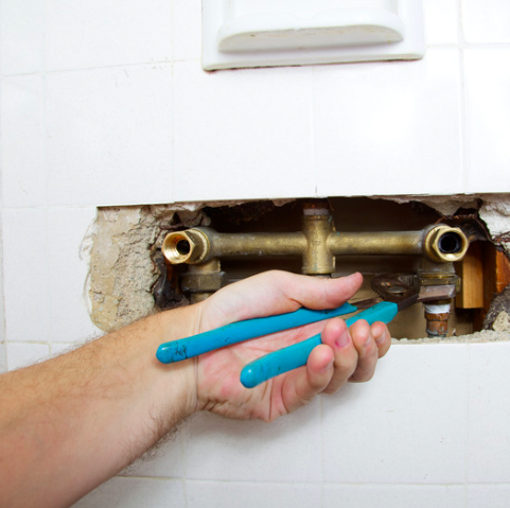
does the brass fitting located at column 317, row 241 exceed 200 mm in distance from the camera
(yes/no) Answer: yes
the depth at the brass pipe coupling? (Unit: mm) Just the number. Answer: 438
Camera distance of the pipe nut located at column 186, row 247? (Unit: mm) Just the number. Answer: 451
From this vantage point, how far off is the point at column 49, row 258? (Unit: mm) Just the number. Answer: 447
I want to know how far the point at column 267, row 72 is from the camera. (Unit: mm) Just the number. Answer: 422
